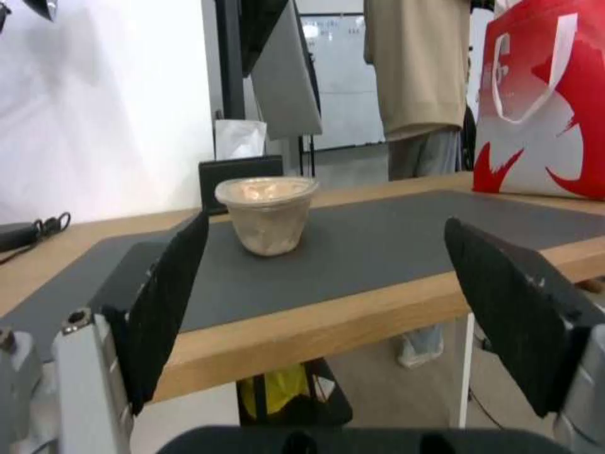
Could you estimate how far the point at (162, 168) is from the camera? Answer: Its depth is about 81.5 cm.
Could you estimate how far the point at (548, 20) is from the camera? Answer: Its depth is about 51.2 cm.
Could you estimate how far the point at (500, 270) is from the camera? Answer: Its depth is about 9.8 cm.
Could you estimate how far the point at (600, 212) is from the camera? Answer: Its depth is about 47.4 cm.
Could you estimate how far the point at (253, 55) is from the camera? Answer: Its depth is about 117.9 cm.
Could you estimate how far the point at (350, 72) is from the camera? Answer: Its depth is about 290.5 cm.
